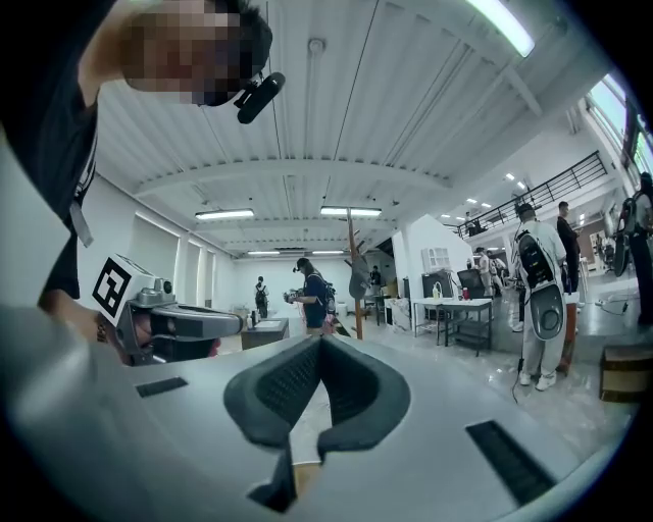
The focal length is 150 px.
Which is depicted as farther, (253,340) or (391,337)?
(391,337)

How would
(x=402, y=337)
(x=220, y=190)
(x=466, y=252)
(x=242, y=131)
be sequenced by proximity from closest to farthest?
(x=242, y=131)
(x=220, y=190)
(x=402, y=337)
(x=466, y=252)

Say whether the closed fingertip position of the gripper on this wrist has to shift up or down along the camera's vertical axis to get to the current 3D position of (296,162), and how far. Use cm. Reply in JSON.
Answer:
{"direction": "up", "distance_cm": 130.3}

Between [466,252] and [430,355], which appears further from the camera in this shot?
[466,252]

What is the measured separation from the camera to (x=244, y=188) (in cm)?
233.1

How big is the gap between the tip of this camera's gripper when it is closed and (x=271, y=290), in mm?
4936

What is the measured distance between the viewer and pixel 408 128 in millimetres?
1381

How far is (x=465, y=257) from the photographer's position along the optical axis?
4.41 metres

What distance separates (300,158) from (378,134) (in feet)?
3.43

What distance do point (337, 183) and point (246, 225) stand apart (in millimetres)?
2371

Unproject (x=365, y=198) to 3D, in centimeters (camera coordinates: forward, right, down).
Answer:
(292.1, 82.0, -116.0)

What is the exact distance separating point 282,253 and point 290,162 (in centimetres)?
330.4

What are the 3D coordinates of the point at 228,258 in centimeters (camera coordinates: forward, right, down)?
(475.5, -332.2, 8.8)

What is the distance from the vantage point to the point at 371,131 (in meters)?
1.47

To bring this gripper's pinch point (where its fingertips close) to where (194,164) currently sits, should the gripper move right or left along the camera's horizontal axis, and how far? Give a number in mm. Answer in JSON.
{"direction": "left", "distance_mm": 1840}

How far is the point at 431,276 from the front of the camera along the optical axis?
9.919 ft

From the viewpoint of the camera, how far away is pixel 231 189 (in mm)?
2298

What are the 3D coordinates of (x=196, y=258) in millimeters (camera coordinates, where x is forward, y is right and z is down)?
(3757, -3795, 76)

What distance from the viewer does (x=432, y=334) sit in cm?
263.2

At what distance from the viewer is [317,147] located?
1708mm

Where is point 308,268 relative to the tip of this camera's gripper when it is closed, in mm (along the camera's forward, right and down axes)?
(1835, -202, 110)

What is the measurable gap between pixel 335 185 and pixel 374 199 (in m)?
0.96

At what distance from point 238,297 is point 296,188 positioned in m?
3.94

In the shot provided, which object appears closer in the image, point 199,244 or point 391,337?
point 391,337

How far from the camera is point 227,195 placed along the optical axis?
2441 millimetres

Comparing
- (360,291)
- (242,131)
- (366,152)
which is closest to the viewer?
(360,291)

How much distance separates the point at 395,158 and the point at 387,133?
0.49m
